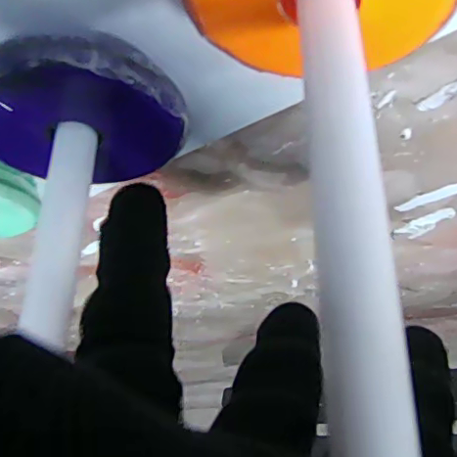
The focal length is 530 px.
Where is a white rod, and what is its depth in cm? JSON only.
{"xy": [372, 415], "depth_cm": 6.3}
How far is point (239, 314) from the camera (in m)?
0.389
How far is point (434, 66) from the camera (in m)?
0.152
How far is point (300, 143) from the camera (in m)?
0.189
